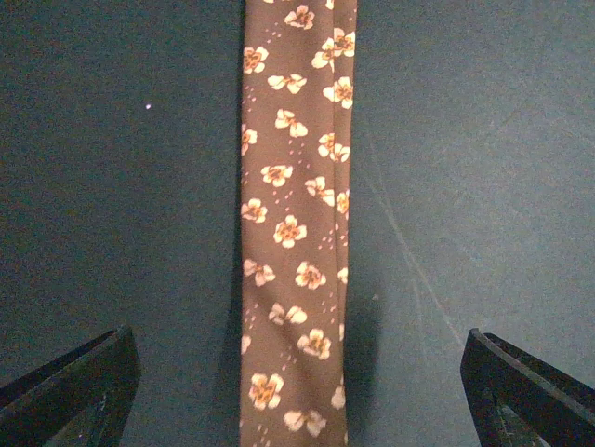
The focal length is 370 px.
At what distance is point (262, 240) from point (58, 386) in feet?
0.245

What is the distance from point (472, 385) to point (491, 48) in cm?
11.8

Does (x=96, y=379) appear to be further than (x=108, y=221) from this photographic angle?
No

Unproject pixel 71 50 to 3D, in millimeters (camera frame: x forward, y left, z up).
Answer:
(140, 88, 68)

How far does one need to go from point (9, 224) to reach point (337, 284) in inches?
5.03

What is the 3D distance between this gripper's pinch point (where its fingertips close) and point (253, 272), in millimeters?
39

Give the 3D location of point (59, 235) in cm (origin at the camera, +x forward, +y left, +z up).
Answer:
(13.9, 9.2, -0.3)

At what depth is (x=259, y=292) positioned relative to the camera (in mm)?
126

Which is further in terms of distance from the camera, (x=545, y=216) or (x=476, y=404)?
(x=545, y=216)

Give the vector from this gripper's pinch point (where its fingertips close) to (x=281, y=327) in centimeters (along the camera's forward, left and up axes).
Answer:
(2.7, 0.6, -0.1)

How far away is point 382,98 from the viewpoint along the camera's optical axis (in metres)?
0.136

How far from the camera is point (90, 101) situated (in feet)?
0.457

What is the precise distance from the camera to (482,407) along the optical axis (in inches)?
3.37

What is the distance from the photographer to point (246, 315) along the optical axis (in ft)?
0.414

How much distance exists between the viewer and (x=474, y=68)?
135 millimetres

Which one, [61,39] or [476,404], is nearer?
[476,404]

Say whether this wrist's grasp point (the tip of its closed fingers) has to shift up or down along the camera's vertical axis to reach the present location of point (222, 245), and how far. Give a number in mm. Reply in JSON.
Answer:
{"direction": "up", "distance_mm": 26}

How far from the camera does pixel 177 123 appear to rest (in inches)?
5.44

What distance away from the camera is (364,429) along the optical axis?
133mm

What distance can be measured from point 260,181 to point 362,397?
0.087 meters

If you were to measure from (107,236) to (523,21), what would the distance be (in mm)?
176

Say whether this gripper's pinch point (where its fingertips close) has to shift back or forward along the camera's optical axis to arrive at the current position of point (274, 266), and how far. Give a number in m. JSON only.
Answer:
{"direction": "forward", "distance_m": 0.031}

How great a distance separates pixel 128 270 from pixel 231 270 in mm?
39

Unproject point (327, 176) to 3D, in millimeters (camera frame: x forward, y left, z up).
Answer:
(129, -10, 18)

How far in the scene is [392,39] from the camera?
0.136m
